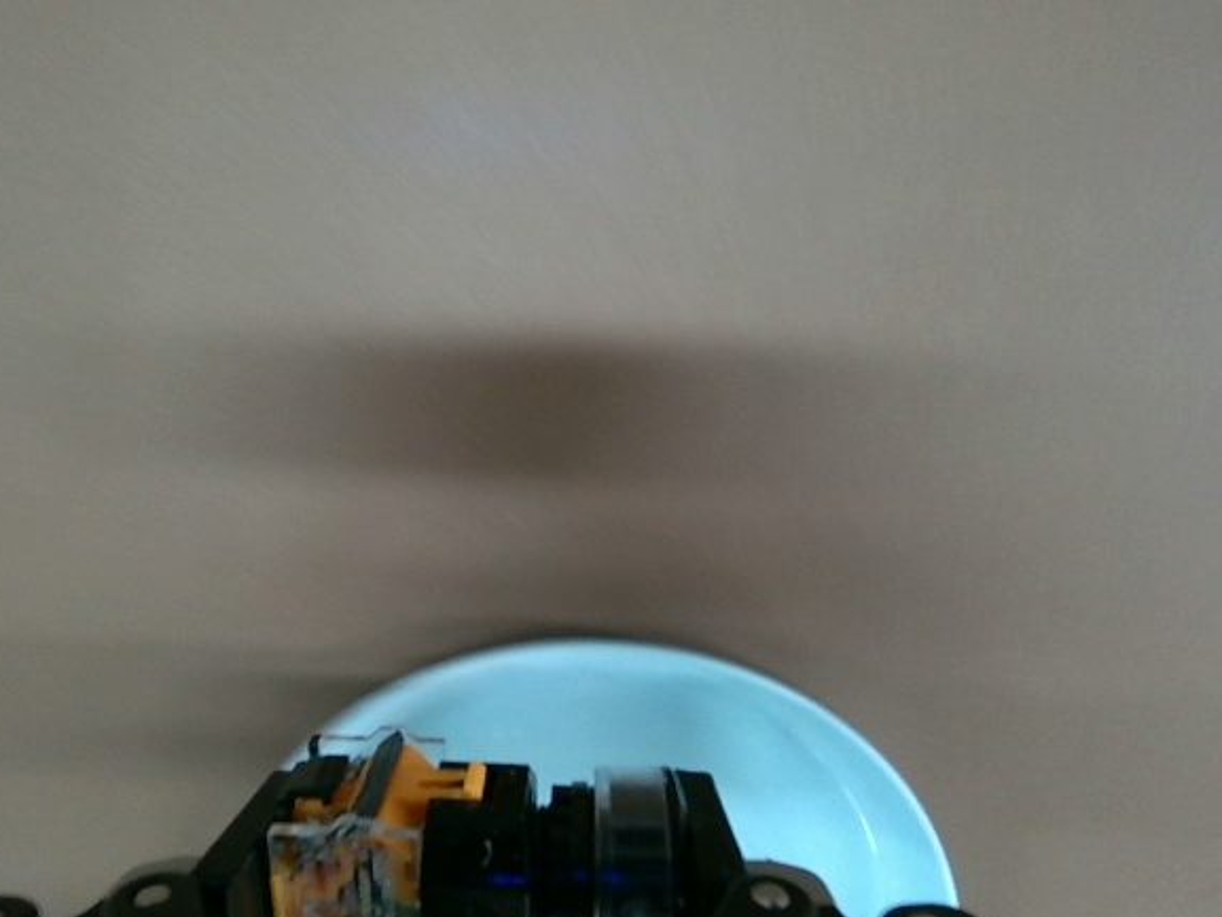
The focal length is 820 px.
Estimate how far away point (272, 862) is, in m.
0.129
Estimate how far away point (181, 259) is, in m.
0.182
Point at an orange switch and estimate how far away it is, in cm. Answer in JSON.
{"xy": [365, 911], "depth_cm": 12.7}
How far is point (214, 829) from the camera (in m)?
0.219
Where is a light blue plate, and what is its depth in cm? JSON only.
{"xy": [801, 763], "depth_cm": 20.8}
